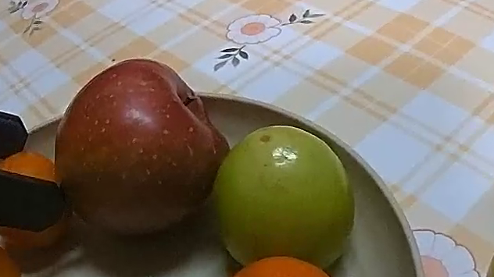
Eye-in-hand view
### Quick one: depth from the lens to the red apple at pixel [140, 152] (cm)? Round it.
18 centimeters.

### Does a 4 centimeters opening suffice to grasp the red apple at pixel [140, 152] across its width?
Nope.

